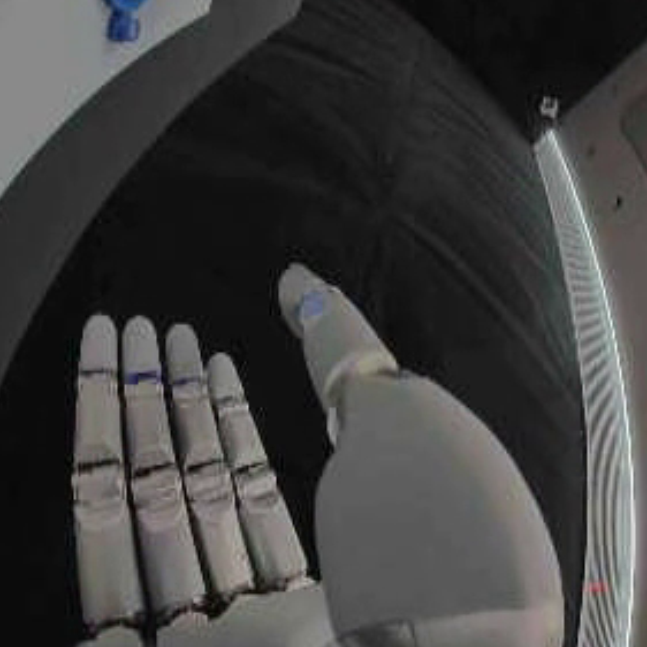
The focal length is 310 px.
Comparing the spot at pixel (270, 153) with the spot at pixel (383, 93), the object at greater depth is the spot at pixel (383, 93).
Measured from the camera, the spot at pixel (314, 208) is 87 cm away.
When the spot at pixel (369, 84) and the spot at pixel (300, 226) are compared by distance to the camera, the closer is the spot at pixel (300, 226).
